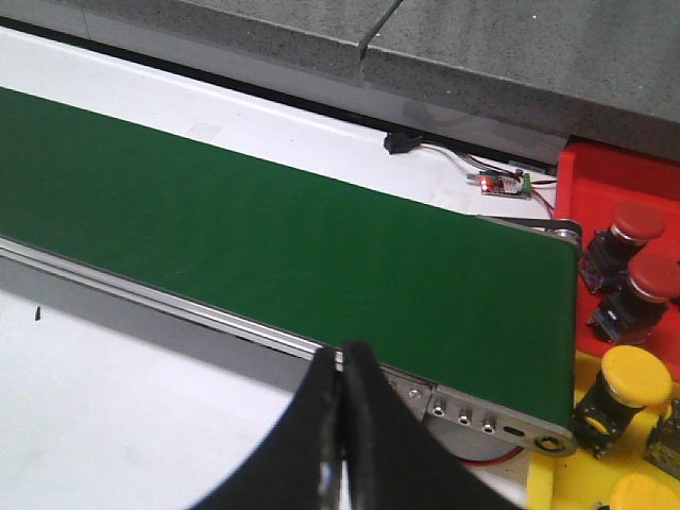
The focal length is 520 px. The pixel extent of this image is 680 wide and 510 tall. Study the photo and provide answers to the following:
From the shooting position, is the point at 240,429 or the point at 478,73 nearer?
the point at 240,429

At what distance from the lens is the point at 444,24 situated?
0.567 meters

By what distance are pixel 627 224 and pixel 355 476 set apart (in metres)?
0.386

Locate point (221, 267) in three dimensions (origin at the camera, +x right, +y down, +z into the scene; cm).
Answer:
(-7.7, 1.6, 34.9)

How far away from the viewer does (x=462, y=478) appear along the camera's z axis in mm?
66

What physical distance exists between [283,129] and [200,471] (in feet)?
1.216

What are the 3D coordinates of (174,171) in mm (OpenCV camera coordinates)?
(-128, -56, 413)

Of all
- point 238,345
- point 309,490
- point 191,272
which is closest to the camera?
point 309,490

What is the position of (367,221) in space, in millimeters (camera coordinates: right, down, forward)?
(23, -16, 388)

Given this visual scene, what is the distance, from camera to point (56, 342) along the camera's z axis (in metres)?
0.382

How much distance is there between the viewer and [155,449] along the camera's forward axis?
0.334 m

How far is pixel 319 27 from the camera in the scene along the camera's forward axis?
0.542 meters

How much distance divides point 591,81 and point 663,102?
0.214ft

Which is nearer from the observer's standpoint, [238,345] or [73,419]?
[73,419]

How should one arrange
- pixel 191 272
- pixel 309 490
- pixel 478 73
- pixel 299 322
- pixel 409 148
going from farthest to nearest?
pixel 409 148 > pixel 478 73 > pixel 191 272 > pixel 299 322 > pixel 309 490

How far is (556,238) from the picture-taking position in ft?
1.267

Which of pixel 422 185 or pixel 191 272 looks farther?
pixel 422 185

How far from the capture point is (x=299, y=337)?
0.318 meters

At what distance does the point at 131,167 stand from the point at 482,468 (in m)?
0.335

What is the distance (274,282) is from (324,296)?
35 mm

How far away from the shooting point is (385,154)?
0.560 m

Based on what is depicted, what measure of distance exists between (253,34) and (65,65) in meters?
0.258

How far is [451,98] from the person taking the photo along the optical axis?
0.526 meters
